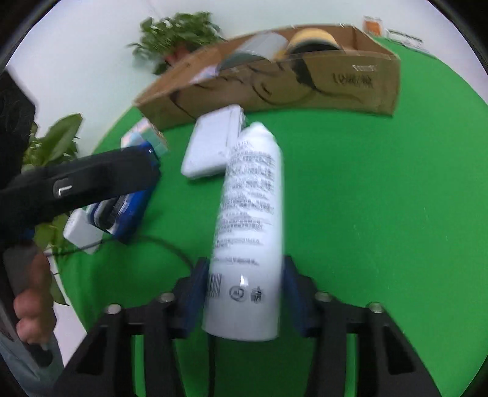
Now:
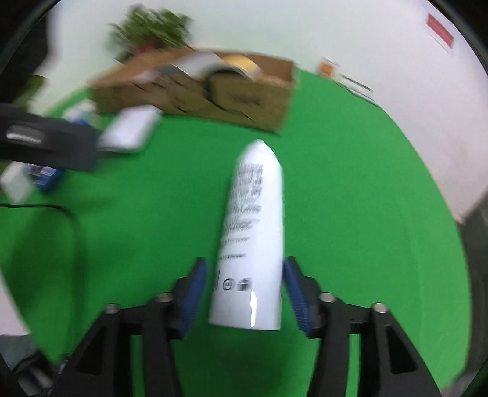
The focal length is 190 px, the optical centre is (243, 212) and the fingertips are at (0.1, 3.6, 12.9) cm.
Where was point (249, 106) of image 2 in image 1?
[357, 86]
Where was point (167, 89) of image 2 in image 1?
[246, 81]
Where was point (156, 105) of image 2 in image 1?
[238, 103]
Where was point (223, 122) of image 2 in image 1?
[337, 110]
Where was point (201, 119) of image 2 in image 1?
[307, 110]
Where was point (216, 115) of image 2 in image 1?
[324, 103]
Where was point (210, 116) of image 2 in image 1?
[317, 106]
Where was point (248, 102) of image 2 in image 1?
[355, 81]
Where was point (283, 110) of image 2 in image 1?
[396, 86]
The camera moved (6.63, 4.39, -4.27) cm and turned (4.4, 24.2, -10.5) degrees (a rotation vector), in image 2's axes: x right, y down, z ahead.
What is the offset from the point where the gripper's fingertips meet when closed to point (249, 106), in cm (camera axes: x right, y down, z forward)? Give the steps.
In image 1: (357, 86)
Lens distortion: too large to triangulate
Depth by eye ≈ 21.5 cm
Right of the camera ≈ 0.8 cm
Down from the camera ≈ -13.4 cm
Offset = (right, down, depth) - fingertips = (0.8, -13.4, 21.5) - (0.1, 3.6, 12.9) = (0.7, -17.0, 8.6) cm
Between the fingers? no
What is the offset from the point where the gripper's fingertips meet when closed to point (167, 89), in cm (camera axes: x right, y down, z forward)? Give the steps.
In image 1: (246, 81)
Lens distortion: too large to triangulate
Depth by eye ≈ 20.6 cm
Right of the camera ≈ -10.5 cm
Down from the camera ≈ -16.9 cm
Offset = (right, down, depth) - fingertips = (-10.5, -16.9, 20.6) - (0.1, 3.6, 12.9) = (-10.6, -20.5, 7.7) cm
Between the fingers? no
